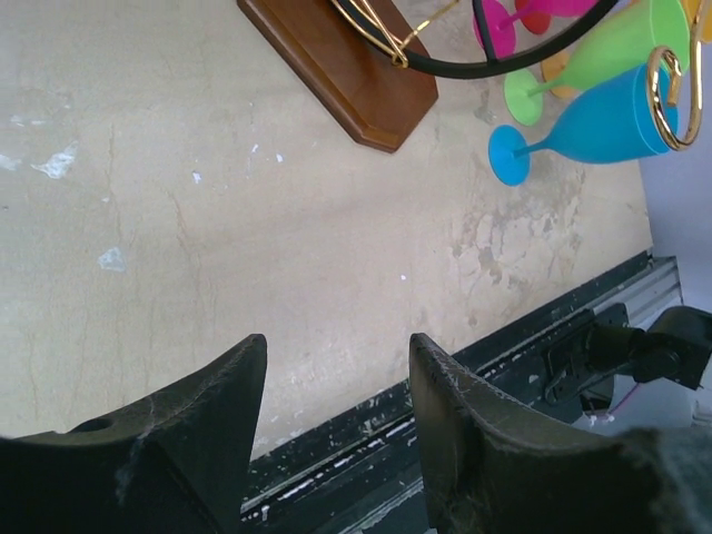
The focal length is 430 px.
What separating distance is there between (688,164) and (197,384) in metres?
0.826

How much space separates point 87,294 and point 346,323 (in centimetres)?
20.4

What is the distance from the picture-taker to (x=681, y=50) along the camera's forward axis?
0.429 m

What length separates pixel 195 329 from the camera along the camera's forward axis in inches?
12.74

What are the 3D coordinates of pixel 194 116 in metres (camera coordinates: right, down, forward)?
(-0.128, -0.118, 0.328)

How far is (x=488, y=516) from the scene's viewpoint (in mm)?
64

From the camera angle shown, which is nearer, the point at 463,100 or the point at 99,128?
the point at 99,128

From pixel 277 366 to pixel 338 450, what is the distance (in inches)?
3.94

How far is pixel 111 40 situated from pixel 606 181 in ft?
2.122

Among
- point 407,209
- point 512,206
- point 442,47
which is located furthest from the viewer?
point 512,206

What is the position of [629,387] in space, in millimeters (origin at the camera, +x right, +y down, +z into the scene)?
(408, 178, 652)

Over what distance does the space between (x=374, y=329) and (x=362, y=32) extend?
26.8cm

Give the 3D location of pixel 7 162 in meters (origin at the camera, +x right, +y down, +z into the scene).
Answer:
(-0.221, -0.067, 0.267)

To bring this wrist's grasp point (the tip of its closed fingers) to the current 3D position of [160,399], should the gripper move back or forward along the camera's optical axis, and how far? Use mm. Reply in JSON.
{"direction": "back", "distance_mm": 61}

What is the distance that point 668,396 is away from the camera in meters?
0.715

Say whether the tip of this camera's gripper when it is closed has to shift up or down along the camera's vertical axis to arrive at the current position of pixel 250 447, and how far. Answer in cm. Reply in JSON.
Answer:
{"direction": "down", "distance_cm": 2.7}

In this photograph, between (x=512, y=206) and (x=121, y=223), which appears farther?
(x=512, y=206)

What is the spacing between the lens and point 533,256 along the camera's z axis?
21.48 inches

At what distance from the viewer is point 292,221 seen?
0.369m

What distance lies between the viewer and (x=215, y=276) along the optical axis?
33.3 centimetres

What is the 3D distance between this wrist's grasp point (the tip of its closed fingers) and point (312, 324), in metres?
0.232

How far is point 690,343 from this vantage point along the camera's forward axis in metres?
0.456

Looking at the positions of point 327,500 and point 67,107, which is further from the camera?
point 327,500

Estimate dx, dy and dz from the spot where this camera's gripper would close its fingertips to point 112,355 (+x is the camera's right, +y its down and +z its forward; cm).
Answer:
(-16.2, 3.3, 14.5)

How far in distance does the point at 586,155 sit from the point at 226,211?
13.63 inches

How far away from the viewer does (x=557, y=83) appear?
0.500 m

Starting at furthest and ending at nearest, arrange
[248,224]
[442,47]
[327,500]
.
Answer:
[442,47] → [327,500] → [248,224]
